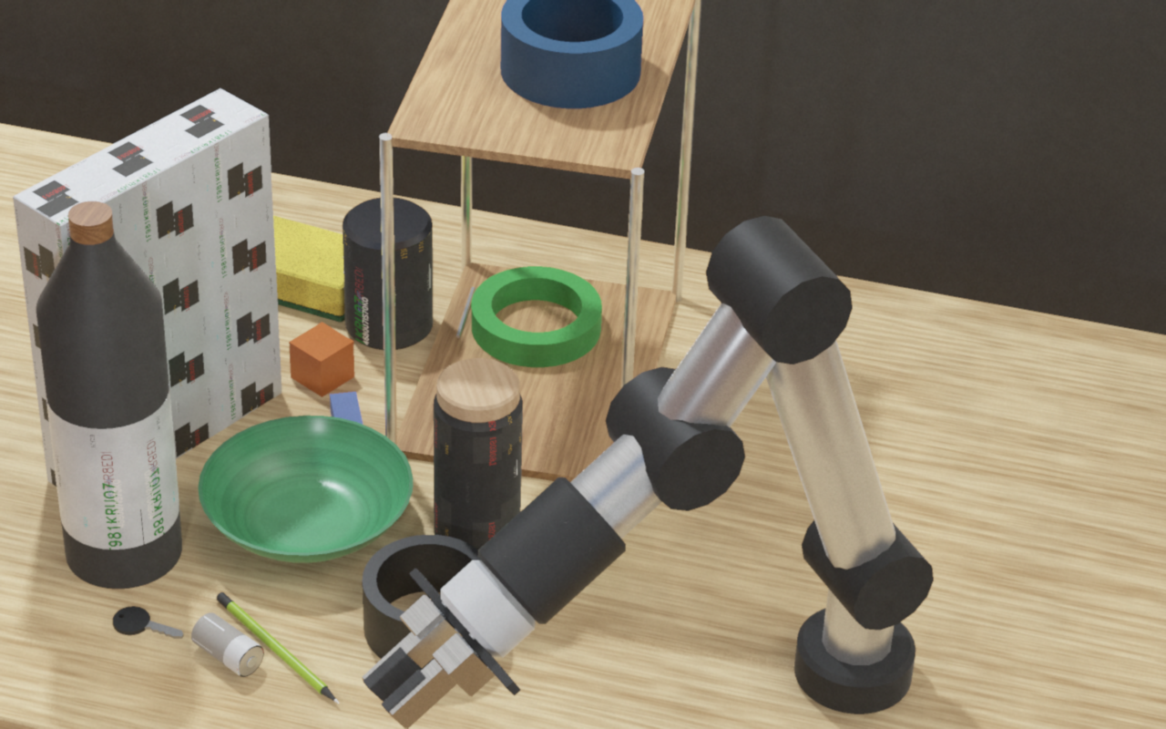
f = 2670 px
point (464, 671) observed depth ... 5.6 feet.
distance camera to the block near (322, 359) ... 7.1 feet.
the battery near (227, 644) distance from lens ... 6.3 feet.
